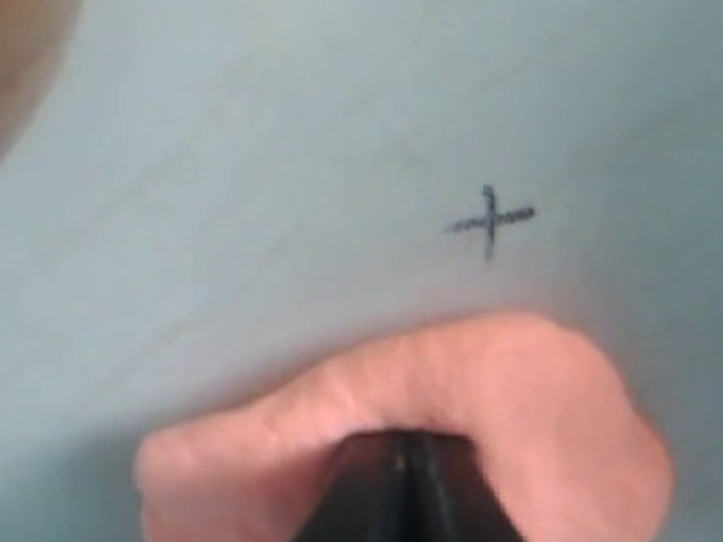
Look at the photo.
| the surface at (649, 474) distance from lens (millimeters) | 110 |
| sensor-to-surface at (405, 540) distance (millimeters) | 97 |
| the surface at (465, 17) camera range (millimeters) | 90 |
